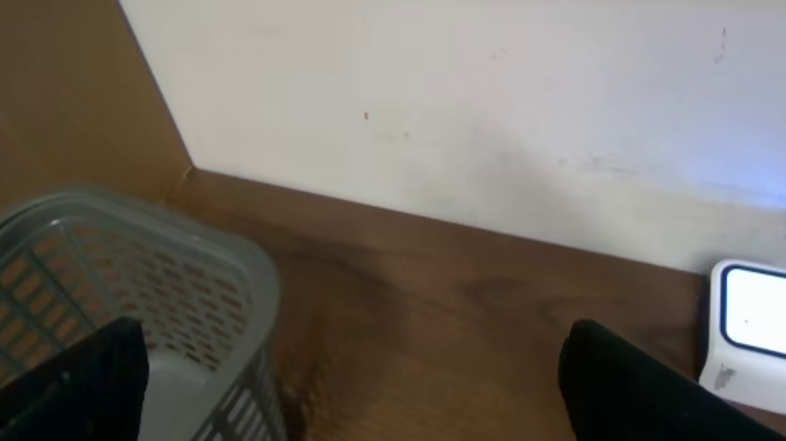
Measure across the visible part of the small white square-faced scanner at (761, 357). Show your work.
True size ≈ 13.9 cm
Opposite edges: (756, 407), (772, 267)
Apparent size = sqrt((772 - 756)^2 + (407 - 267)^2) = 141 px
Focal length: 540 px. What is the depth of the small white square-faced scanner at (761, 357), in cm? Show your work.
Distance from the camera = focal length * true size / apparent size = 540 * 13.9 / 141 = 53.2 cm
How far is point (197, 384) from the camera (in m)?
0.61
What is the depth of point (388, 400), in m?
0.59
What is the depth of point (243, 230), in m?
0.81
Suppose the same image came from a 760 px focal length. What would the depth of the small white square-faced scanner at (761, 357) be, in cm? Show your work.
Distance from the camera = focal length * true size / apparent size = 760 * 13.9 / 141 = 74.9 cm
